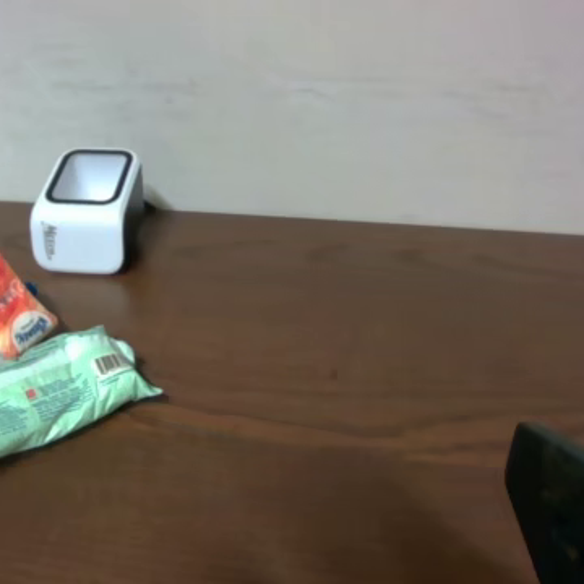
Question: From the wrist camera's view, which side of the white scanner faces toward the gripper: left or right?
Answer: Right

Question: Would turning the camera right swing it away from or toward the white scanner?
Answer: Away from

